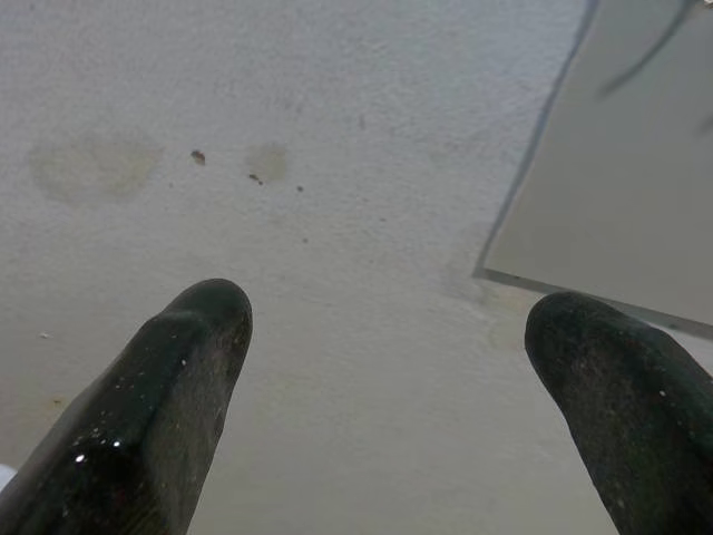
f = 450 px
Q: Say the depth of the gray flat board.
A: 26.9 cm.
